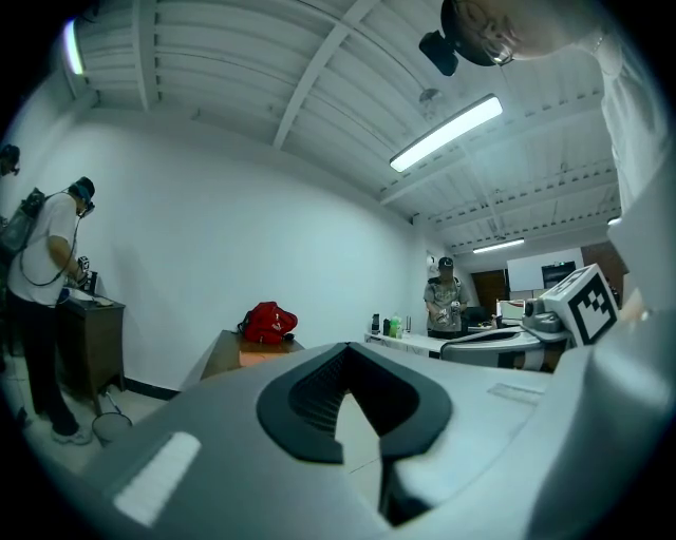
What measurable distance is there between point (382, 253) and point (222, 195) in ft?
6.691

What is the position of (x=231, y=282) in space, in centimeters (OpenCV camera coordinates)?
(-89.6, 10.7, 117.2)

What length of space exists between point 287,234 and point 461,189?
8.462 ft

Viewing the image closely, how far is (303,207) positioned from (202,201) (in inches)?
38.75

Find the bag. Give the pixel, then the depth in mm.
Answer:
(269, 322), 1072 mm

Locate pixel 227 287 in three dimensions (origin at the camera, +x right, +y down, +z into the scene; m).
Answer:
(-0.922, 0.150, 1.148)

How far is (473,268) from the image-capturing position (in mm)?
3943

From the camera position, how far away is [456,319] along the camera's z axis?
58.28 inches

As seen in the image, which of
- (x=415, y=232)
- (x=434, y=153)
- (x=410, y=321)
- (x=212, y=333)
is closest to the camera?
(x=212, y=333)

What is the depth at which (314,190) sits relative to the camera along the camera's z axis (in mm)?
1732

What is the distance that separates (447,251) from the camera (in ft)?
12.506

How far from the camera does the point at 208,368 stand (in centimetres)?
47.8

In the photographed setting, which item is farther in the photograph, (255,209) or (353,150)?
(353,150)

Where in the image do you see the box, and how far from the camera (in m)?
[258,358], 0.592 m

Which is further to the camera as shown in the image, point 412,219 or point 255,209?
point 412,219

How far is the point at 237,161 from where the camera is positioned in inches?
49.64

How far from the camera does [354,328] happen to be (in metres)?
1.793

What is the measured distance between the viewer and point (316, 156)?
5.896 feet

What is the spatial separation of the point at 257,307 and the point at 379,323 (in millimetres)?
1536
